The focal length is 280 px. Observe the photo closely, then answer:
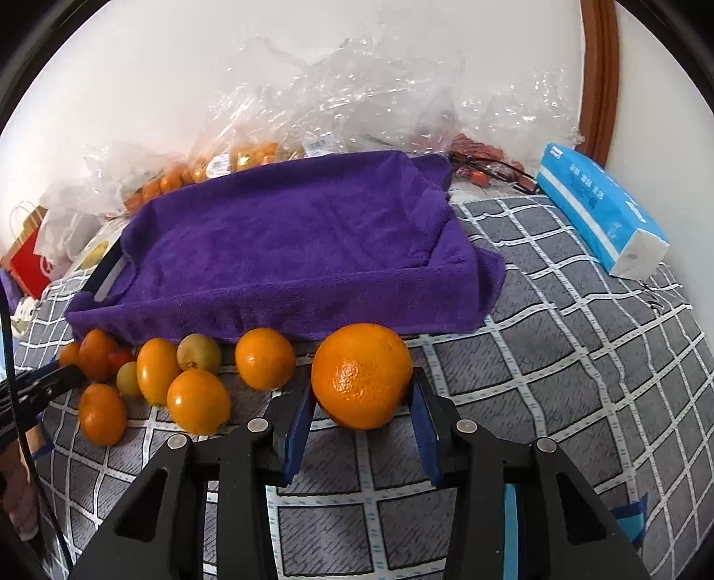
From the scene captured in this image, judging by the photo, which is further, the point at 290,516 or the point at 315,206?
the point at 315,206

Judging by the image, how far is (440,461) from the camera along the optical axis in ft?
0.200

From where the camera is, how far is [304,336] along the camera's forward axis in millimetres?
148

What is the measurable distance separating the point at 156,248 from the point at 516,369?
34.1cm

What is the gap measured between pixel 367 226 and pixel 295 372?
13.4cm

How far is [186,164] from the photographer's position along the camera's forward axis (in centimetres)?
36.6

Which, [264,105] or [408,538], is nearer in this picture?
[408,538]

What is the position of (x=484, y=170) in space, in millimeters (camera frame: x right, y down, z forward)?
(143, -156, 271)

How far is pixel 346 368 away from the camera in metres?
0.091

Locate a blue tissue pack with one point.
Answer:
(598,214)

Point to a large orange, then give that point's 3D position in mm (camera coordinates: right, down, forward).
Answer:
[362, 375], at (0, 24, 89)

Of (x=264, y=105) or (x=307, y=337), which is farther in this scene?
(x=264, y=105)

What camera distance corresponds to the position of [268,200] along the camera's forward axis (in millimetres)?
271

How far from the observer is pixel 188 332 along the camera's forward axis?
14.2 cm

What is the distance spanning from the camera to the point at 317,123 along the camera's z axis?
288 mm

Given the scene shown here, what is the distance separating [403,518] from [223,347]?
0.136 meters

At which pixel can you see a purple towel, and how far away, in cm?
(290, 250), 20.6 cm

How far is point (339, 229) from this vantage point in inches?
8.60

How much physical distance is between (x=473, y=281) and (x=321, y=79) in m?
0.345

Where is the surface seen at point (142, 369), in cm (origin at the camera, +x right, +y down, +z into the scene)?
(-12.6, 3.7, 11.7)

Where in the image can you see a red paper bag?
(27, 263)
